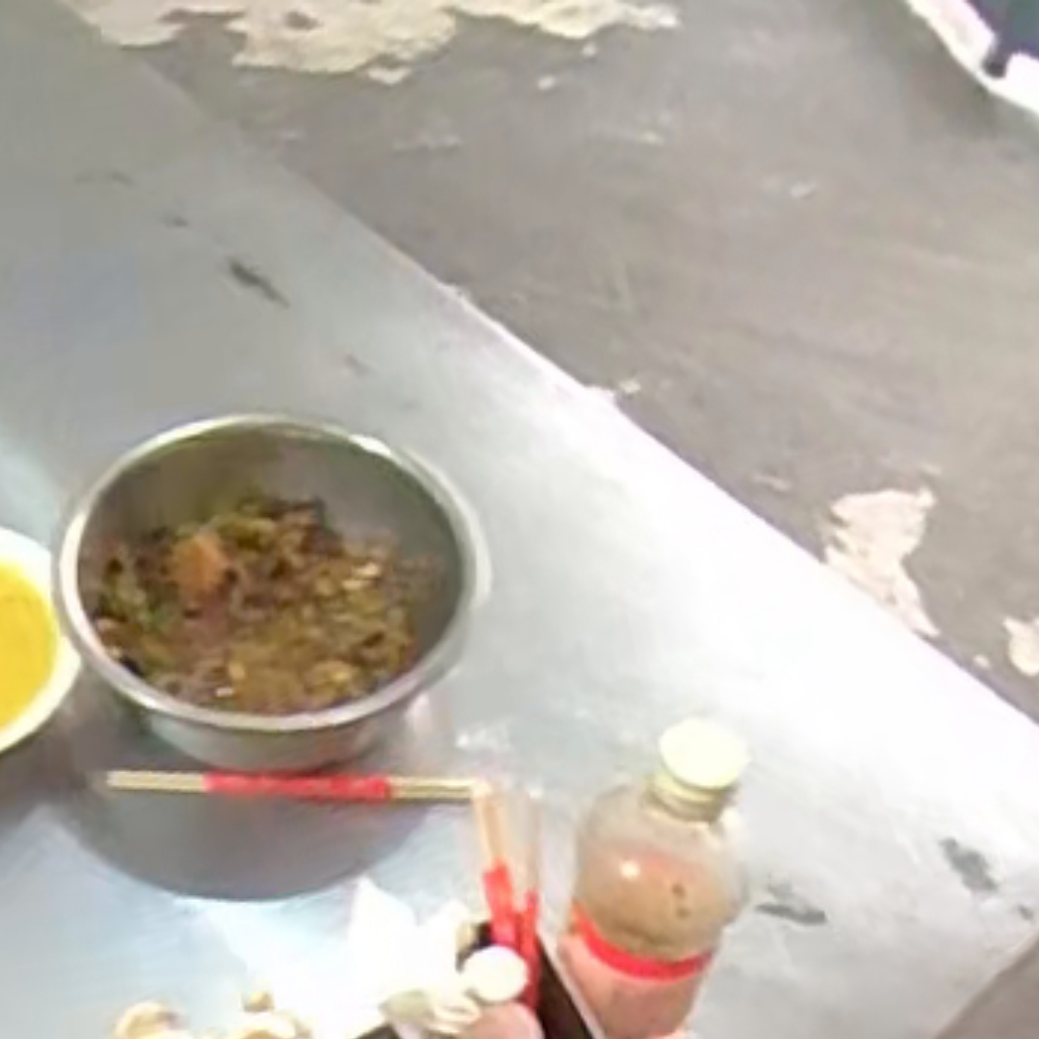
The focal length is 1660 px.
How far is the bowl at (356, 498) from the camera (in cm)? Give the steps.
Edges: (52, 585), (490, 585)
Actual size ~ 23.4 cm
Apparent size = 490 - 52 = 438 px
Distance from the camera = focal length * actual size / apparent size = 1660 * 23.4 / 438 = 88.7 cm
